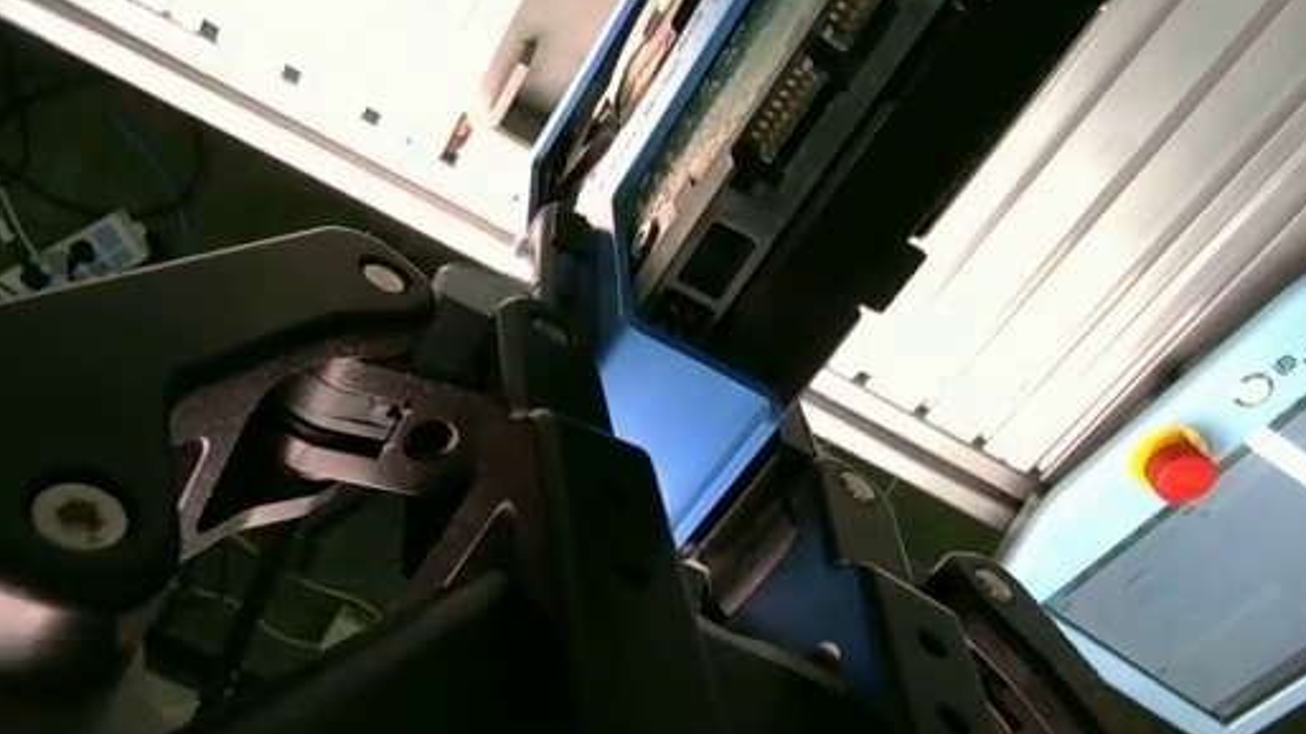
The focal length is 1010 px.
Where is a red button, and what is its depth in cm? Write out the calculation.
Pixel: (1182, 473)
Opposite edges: (1157, 450), (1202, 495)
Apparent size = √((1202 - 1157)² + (495 - 450)²) = 64 px
Real size ≈ 2.9 cm
Distance = focal length · real size / apparent size = 1010 · 2.9 / 64 = 45.8 cm
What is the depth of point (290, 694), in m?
0.068
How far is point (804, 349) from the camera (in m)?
0.129
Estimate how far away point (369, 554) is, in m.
1.616
